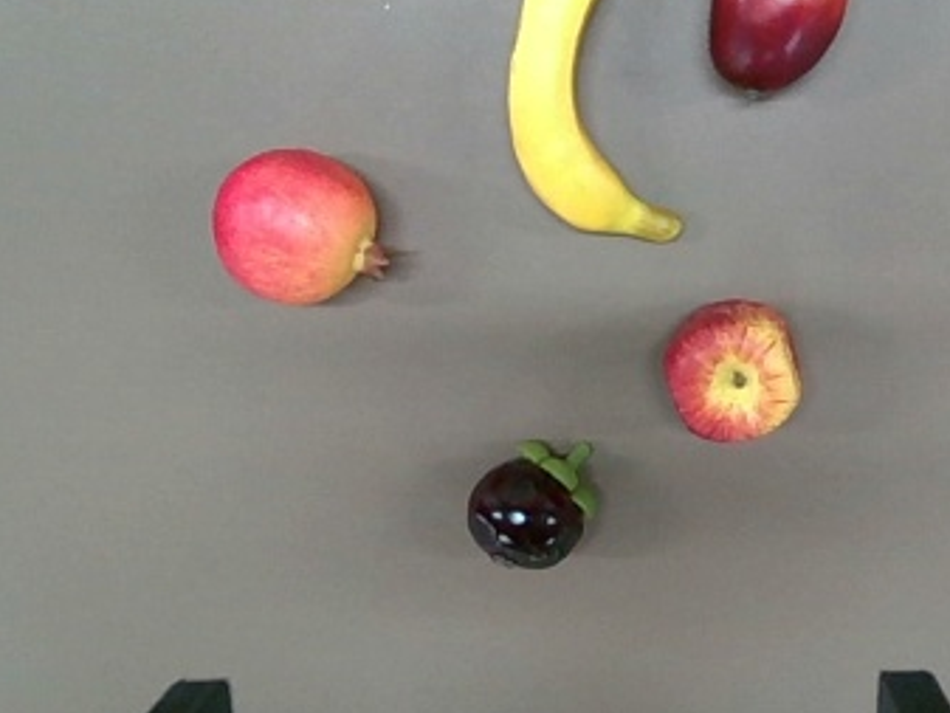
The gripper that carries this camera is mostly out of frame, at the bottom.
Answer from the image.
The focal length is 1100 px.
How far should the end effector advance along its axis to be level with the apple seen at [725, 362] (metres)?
Approximately 0.36 m
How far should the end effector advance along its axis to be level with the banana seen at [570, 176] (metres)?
Approximately 0.38 m
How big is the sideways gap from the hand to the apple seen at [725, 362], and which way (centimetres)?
5 cm to the right
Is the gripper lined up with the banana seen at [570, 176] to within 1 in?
No
